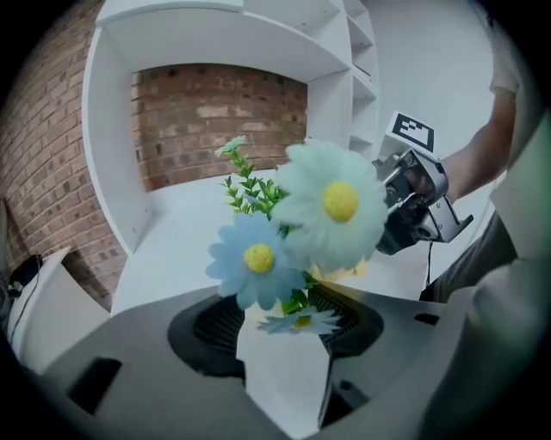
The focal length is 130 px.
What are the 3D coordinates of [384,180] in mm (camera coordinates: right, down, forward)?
(110, -40, 108)

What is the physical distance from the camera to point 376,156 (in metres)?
0.55

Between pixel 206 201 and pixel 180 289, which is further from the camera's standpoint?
pixel 206 201

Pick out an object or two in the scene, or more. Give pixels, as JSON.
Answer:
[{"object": "white flower pot", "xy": [283, 378]}, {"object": "flowers", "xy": [257, 257]}]

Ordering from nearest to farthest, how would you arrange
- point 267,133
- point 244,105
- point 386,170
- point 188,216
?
point 386,170 < point 188,216 < point 244,105 < point 267,133

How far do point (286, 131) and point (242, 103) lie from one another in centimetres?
25.2

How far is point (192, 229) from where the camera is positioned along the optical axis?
291mm

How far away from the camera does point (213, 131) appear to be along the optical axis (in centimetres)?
42.7

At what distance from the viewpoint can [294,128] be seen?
60.1 centimetres

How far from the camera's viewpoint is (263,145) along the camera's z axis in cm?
56.6

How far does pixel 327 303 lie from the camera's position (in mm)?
86

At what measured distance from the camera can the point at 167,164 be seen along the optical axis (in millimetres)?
387

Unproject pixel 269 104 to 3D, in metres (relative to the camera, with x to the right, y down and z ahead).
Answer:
(-0.033, -0.531, 0.483)

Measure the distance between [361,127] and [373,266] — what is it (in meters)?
0.74

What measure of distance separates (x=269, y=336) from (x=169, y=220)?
401 millimetres

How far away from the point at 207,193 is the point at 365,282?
529 millimetres

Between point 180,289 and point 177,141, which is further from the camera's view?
point 177,141

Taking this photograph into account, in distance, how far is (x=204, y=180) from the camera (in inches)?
17.20
